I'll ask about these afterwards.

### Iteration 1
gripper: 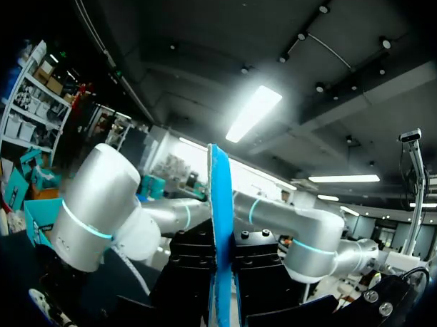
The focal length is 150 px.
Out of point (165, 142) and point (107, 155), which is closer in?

It looks like point (107, 155) is nearer.

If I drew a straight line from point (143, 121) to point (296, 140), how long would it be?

About 16.1 ft apart.


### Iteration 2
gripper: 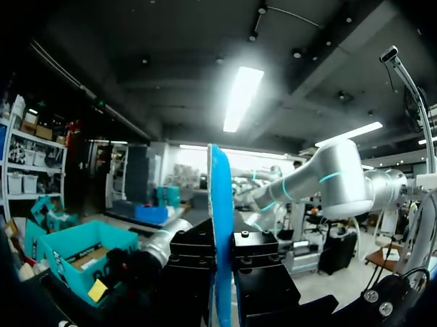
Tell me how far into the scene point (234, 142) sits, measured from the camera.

Estimated at 16.6 ft.

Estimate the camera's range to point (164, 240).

That's 1.1 ft.

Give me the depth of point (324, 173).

0.9 ft or so.

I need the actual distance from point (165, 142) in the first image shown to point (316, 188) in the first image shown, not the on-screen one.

Looks like 19.4 ft.

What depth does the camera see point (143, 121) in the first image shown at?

The depth is 15.7 ft.

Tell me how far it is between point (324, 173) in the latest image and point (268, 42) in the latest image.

They're about 7.5 ft apart.

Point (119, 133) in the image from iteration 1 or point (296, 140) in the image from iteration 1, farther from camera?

The more distant is point (119, 133) in the image from iteration 1.

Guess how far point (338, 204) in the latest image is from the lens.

I'd estimate 0.8 ft.

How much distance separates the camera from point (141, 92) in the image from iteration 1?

Approximately 11.3 ft.

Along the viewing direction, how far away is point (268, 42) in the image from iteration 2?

5.2 ft from the camera.

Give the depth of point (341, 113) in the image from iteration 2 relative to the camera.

The depth is 8.4 ft.

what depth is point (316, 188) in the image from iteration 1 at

The depth is 15.7 ft.

